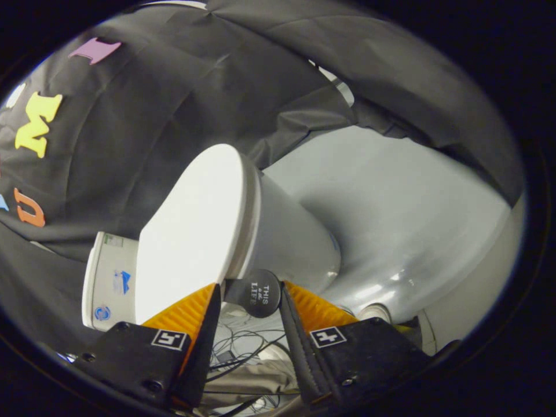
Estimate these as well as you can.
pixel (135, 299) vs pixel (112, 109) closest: pixel (135, 299)
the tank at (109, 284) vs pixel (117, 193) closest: the tank at (109, 284)
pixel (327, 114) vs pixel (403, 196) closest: pixel (403, 196)
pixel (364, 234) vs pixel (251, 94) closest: pixel (364, 234)
